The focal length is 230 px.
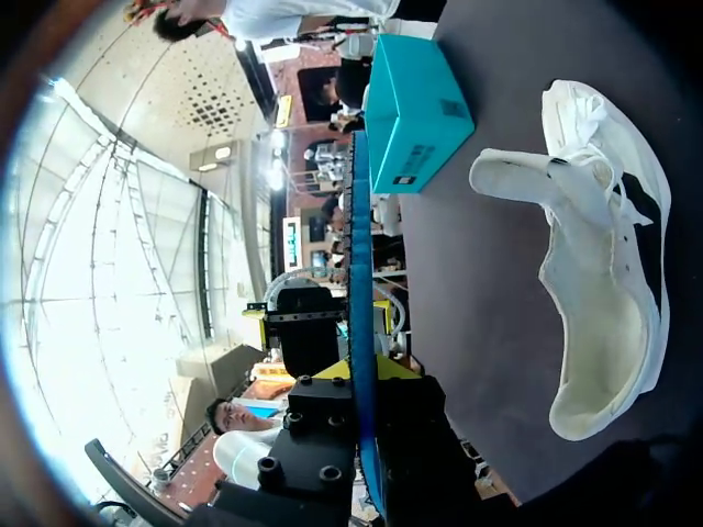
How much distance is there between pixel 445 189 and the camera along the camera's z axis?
48.5cm

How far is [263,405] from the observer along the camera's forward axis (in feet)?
3.852

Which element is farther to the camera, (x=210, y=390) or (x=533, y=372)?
(x=210, y=390)

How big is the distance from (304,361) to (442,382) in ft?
1.605

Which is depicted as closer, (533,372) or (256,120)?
(533,372)

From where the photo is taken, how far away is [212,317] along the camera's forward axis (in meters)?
5.615

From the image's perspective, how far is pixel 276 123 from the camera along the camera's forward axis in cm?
488.6

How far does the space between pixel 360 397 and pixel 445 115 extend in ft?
1.341

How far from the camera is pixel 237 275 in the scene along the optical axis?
601.7 cm

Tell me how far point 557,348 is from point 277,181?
7.007 meters

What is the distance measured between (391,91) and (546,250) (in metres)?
0.610

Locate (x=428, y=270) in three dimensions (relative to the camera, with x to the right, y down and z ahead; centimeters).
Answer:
(17.8, 0.1, 65.5)

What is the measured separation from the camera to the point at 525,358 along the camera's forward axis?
0.258 meters

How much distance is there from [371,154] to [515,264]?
55.7 centimetres

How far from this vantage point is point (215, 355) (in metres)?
4.671

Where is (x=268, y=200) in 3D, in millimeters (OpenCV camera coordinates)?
(-2935, -2072, 6212)

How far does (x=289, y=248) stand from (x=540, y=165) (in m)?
6.865

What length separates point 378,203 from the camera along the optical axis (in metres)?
2.386

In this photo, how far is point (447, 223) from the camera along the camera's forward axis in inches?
19.63

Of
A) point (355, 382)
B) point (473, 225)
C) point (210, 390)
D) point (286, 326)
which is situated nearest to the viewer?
point (355, 382)

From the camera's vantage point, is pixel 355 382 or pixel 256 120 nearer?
pixel 355 382

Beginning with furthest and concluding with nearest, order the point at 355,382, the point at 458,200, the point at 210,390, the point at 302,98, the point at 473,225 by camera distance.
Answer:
the point at 302,98 > the point at 210,390 > the point at 458,200 > the point at 473,225 > the point at 355,382

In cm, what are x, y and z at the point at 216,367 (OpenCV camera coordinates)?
(-371.4, 239.9, 446.2)
